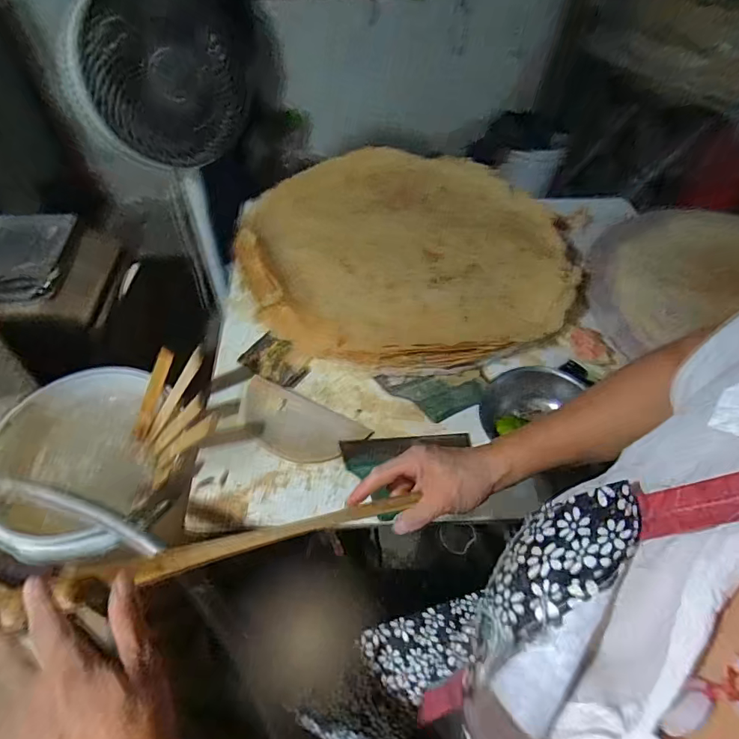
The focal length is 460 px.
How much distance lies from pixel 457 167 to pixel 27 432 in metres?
1.009

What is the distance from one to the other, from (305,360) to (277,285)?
146 millimetres

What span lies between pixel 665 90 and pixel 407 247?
1.455 metres

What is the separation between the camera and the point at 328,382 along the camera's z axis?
2.510ft

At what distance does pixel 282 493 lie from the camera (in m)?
0.635

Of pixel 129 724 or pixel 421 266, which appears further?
pixel 421 266

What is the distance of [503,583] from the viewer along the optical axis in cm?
27.5

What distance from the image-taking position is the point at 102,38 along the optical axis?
2.237 feet

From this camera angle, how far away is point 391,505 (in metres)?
0.447

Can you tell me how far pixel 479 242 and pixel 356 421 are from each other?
0.485 m

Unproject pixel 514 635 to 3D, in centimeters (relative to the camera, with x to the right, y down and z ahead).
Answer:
(6.8, 12.6, 22.5)

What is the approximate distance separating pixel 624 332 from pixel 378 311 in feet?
1.441

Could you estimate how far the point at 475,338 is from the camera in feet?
2.491

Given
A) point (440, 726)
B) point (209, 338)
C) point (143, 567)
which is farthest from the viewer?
point (209, 338)

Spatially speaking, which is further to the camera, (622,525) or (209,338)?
(209,338)

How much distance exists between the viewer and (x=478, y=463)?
17.24 inches

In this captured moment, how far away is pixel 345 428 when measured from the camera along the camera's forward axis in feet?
2.309

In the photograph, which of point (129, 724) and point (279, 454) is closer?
point (129, 724)

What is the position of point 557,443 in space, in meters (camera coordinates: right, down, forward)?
(0.172, 0.068, 0.429)

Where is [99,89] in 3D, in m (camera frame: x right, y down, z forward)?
(-0.428, -0.445, 0.698)

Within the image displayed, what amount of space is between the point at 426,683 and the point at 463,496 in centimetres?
17.9

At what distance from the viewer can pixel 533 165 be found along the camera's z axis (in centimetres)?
205.6

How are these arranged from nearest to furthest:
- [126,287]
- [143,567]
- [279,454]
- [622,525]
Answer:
1. [622,525]
2. [143,567]
3. [279,454]
4. [126,287]
